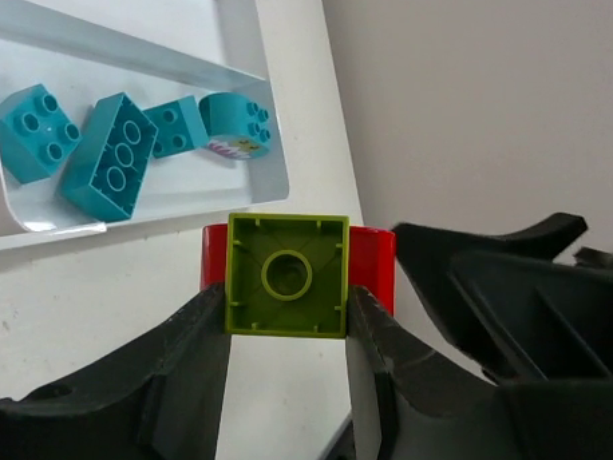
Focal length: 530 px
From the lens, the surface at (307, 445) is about 48 cm away.
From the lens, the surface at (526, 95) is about 67 cm away.
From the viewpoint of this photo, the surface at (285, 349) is 47 cm away.
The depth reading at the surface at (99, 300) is 28 cm.
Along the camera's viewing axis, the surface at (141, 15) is 35 cm out.
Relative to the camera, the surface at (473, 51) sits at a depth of 68 cm.
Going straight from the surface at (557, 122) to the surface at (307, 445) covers 50 cm.
